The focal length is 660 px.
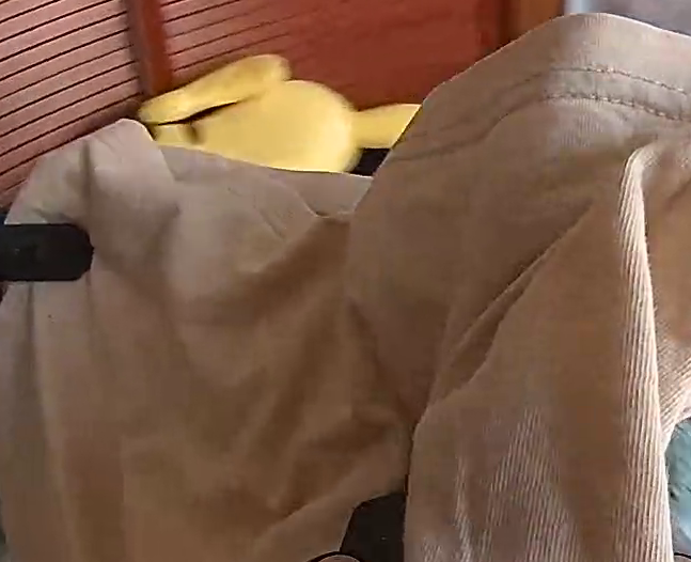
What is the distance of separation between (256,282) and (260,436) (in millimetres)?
45

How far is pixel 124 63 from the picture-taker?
2.850 feet

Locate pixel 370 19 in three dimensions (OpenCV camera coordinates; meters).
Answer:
(0.027, -0.438, 1.061)

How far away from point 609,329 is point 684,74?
0.066 meters

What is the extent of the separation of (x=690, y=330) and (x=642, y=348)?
0.016 metres

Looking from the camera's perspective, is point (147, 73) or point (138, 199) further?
point (147, 73)

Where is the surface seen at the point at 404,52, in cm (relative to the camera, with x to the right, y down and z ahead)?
(9.3, -40.6, 113.6)

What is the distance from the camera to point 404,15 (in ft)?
3.603

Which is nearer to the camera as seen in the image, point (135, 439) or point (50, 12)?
point (135, 439)

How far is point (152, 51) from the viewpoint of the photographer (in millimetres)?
868

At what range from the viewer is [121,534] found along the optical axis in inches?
7.13

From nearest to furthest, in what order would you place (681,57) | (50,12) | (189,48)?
(681,57), (50,12), (189,48)

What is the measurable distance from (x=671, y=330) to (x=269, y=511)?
105 millimetres

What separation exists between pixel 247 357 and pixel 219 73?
0.724m

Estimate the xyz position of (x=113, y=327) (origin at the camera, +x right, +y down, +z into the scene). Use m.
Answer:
(-0.081, 0.016, 0.219)

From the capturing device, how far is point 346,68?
1082mm

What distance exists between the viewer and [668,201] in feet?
0.350

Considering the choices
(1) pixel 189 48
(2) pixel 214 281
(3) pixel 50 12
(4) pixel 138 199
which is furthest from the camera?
(1) pixel 189 48

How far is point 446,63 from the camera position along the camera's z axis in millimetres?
1206

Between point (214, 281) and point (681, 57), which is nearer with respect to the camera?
point (681, 57)

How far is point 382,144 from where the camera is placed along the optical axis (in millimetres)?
849

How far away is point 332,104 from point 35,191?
0.620 metres

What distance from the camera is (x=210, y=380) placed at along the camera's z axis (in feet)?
0.610
